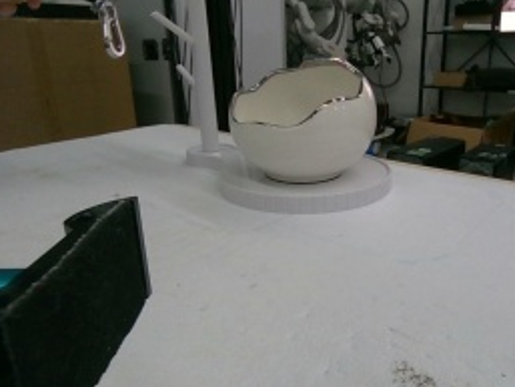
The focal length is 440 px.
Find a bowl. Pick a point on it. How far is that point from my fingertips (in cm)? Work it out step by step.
Where the fingertips would meet: pixel (340, 221), depth ≈ 11.2 cm
Bowl: pixel (295, 141), depth ≈ 35.0 cm
Ahead = object depth − fingertip depth = 35.0 − 11.2 = 23.8 cm
Right of the fingertips ≈ -1.7 cm
Down from the fingertips ≈ -5.0 cm
Total distance = √(ahead² + right² + down²) = √(23.8² + (-1.7)² + (-5.0)²) = 24.4 cm
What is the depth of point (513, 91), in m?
2.852
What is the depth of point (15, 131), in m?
1.273
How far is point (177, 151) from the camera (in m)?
0.583
